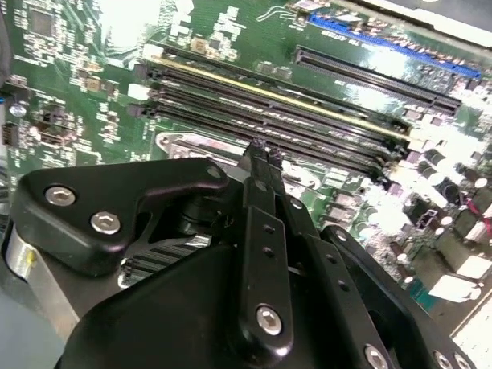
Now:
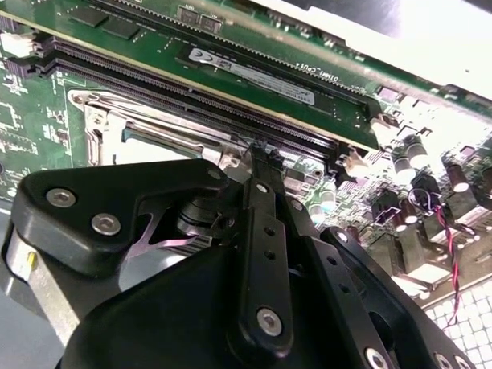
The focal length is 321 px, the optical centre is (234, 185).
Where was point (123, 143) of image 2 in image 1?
hidden
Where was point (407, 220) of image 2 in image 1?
[443, 222]
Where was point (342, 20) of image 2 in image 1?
[432, 14]
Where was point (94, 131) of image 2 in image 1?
hidden
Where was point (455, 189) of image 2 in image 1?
[476, 185]
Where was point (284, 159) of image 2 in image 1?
[334, 180]
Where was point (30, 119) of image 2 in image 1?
hidden
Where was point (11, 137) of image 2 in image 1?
hidden
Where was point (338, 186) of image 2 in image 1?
[387, 190]
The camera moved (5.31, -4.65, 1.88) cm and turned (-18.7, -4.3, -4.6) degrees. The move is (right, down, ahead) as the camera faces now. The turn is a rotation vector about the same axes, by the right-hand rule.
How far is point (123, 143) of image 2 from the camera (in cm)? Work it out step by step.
In image 1: hidden, so can't triangulate
Depth ≈ 16.4 cm
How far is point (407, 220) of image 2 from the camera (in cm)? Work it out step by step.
In image 1: (443, 222)
Lens distortion: small
Corrected for the turn = (443, 222) rotated by (18.7, 4.3, 4.6) degrees = (481, 134)
Parallax in y = 134 - 220 = -86 px
Pixels from centre = 134 - 185 = -51 px
Depth = (focal length · move down - pixels from centre · move ahead) / parallax = (321 · (-4.65) - (-51) · 1.88) / (-86) = (-1492.65 - (-95.88)) / (-86) = -1396.77 / (-86) = 16.2 cm
